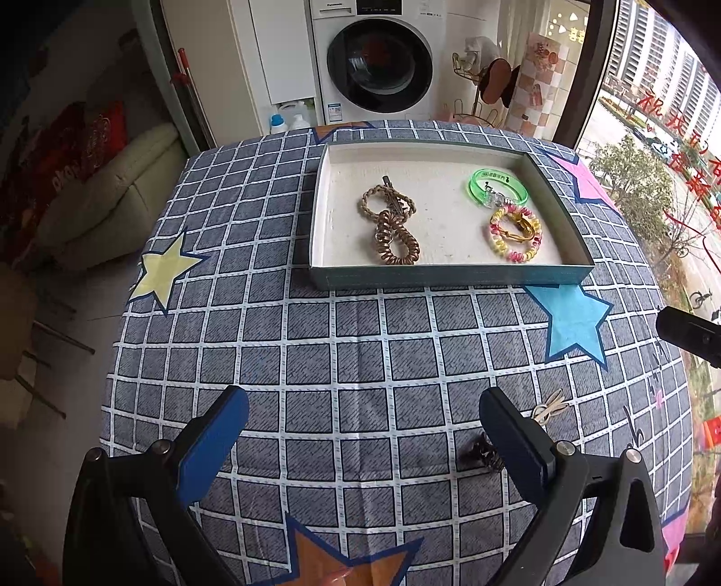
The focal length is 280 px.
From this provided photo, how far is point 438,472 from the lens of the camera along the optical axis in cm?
17.5

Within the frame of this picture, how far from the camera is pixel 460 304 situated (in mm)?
237

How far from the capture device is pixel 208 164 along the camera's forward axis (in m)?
0.375

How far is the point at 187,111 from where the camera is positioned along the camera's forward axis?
2.455 ft

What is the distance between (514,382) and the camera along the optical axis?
0.202 meters

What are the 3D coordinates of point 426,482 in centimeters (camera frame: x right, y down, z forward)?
(4.7, 12.7, 17.2)

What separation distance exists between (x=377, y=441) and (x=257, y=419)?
0.096m

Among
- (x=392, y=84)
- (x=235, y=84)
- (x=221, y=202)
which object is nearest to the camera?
(x=221, y=202)

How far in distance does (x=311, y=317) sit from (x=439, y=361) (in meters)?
0.113

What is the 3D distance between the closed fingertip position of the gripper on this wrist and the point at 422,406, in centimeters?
9.2

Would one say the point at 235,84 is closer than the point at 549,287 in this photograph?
No

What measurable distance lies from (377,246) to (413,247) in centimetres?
3.5

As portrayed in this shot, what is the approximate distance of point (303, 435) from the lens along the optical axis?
7.54 inches

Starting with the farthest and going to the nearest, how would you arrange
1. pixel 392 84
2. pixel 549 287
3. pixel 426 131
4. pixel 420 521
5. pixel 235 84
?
pixel 392 84 → pixel 235 84 → pixel 426 131 → pixel 549 287 → pixel 420 521

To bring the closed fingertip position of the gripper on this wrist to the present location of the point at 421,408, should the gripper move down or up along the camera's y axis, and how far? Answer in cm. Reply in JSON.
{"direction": "down", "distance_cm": 4.1}

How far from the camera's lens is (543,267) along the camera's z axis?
8.39 inches

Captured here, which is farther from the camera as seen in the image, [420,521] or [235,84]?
[235,84]

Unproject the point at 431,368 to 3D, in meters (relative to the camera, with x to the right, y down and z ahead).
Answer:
(0.053, 0.047, 0.212)

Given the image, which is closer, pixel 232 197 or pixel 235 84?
pixel 232 197

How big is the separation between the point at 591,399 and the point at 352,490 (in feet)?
0.747

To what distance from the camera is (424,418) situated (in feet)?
0.640

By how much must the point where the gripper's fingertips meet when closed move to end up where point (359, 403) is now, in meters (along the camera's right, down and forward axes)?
(-0.003, 0.038, 0.073)

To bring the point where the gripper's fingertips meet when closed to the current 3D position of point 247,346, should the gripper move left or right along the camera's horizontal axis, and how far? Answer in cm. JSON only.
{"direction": "left", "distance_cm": 10.1}

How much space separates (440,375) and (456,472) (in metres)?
0.078

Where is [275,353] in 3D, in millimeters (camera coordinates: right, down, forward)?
(-74, 38, 224)

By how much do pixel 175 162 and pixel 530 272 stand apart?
53.85 inches

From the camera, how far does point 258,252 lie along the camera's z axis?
0.275 m
